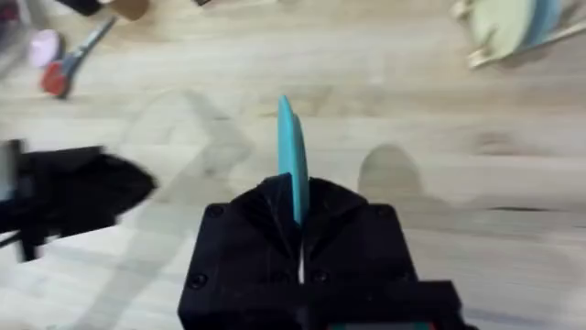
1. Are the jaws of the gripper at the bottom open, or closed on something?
Closed on something
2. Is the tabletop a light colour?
Yes, it's a pale wood colour.
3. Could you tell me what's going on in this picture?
A black gripper holds a thin turquoise object above a pale wooden surface, with a second black gripper at the left and a few blurry items near the top.
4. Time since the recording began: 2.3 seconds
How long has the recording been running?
It has been running for 2.3 seconds.
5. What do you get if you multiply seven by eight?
Seven times eight is 56.
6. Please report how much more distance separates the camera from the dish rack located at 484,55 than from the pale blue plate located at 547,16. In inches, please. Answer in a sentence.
The camera's distance to the dish rack located at 484,55 is greater than its distance to the pale blue plate located at 547,16 by 3.5 inches.
